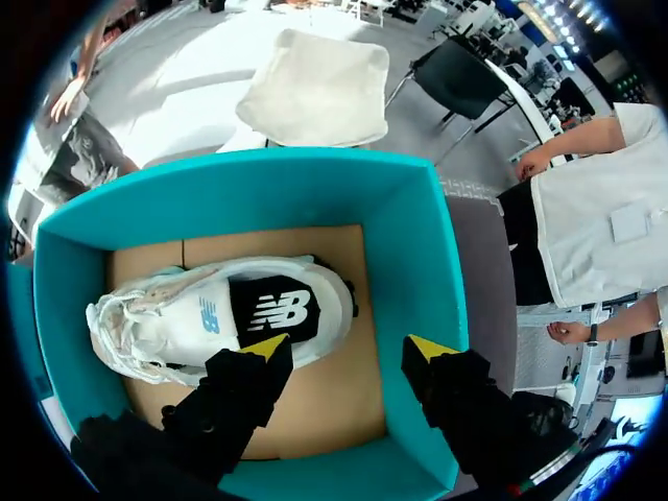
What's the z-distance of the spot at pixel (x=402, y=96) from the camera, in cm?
About 143.9 cm.
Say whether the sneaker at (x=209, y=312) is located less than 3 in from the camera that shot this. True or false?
False.
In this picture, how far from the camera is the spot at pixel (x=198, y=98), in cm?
About 21.4 cm.
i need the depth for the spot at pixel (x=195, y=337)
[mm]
About 118 mm.
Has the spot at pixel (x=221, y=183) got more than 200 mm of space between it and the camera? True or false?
False.
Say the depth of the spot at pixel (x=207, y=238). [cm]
About 20.4 cm.
